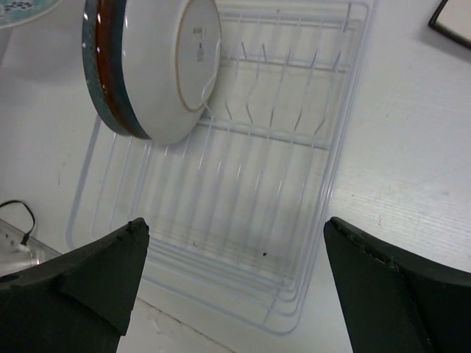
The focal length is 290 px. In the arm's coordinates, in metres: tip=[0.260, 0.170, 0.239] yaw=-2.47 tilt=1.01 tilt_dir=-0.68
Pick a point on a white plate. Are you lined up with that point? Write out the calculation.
White plate: at (171, 37)
Spot straight below the gripper: (298, 218)
Offset right in the image ~ -0.090 m
Offset up in the image ~ 0.173 m
Image right, in the arm's axes = (cos(yaw), sin(yaw)) = (cos(-2.47), sin(-2.47)) = (-0.783, -0.622)
Image up, in the arm's axes = (-sin(yaw), cos(yaw)) = (0.622, -0.783)
Move = offset right * image right + offset up * image up = -0.090 * (-0.783, -0.622) + 0.173 * (0.622, -0.783) = (0.178, -0.079) m
Goal = tip + move = (0.260, 0.170) + (0.178, -0.079) = (0.438, 0.091) m
Length of the move = sqrt(0.178**2 + (-0.079)**2) = 0.195 m
Lined up (within 0.02 m)? 0.195 >= 0.02, so no
